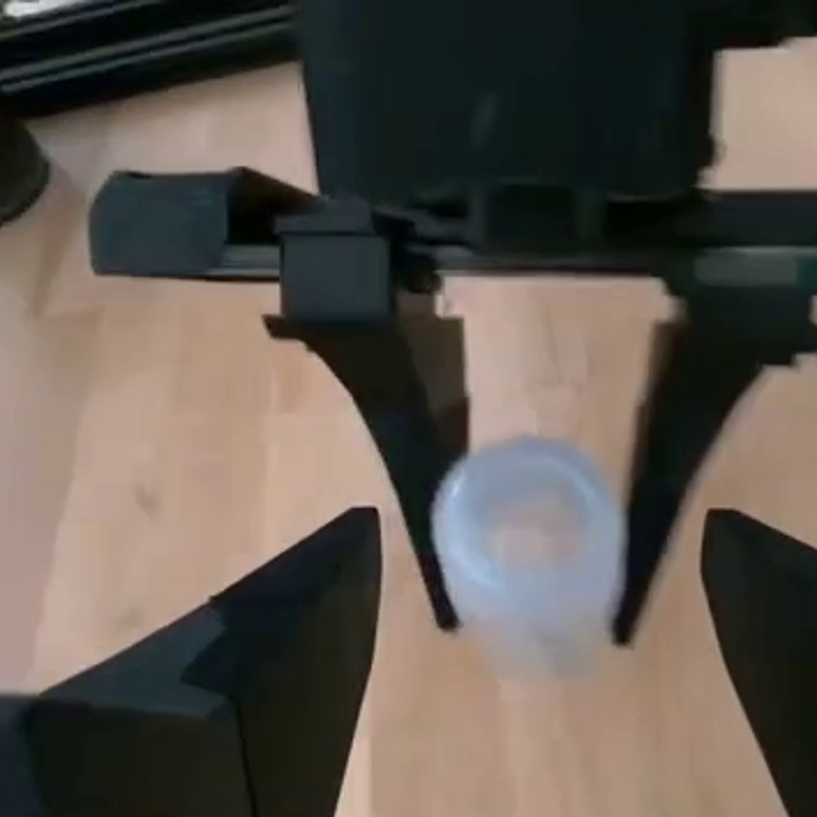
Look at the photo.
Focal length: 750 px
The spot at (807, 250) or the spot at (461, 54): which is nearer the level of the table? The spot at (807, 250).
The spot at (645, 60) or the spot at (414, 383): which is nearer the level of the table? The spot at (414, 383).
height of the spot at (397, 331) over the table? 15.7 cm.
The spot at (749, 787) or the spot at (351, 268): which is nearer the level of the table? The spot at (749, 787).
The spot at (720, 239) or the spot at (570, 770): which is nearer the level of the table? The spot at (570, 770).
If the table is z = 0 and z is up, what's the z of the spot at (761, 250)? 15.2 cm.
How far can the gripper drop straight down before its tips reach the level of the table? 16.3 cm.
